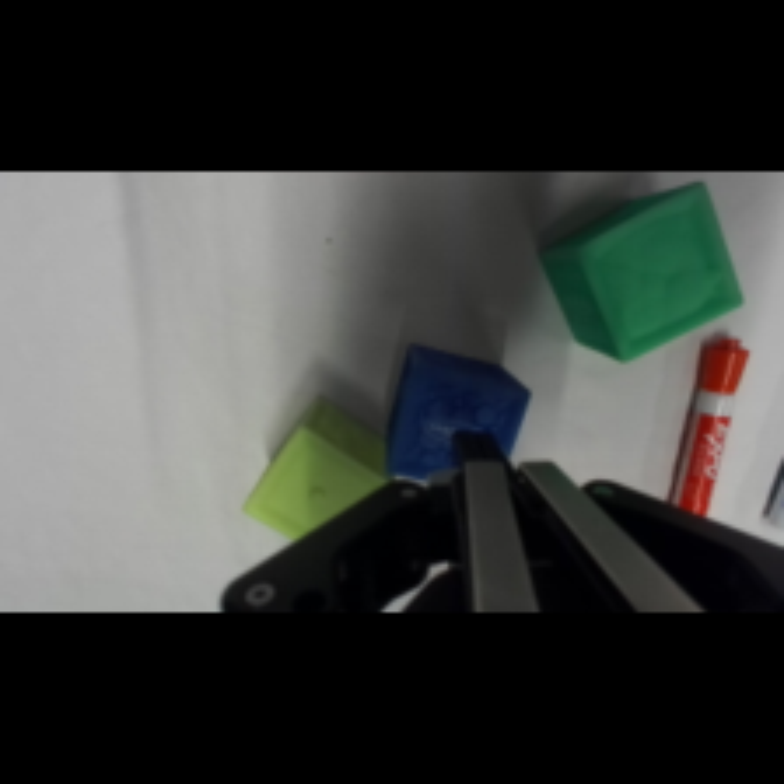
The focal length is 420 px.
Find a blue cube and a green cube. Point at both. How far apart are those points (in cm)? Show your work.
Blue cube: pixel (439, 397), depth ≈ 19.8 cm
Green cube: pixel (330, 460), depth ≈ 20.5 cm
Difference in the image plane ≈ 6.0 cm
Depth difference = 20.5 - 19.8 = 0.7 cm
Distance = sqrt(difference in the image plane^2 + depth difference^2) = sqrt(6.0^2 + 0.7^2) = 6.0 cm
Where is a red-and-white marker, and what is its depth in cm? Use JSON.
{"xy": [722, 369], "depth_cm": 23.3}
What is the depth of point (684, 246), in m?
0.179
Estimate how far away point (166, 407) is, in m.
0.250
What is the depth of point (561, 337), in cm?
24.0
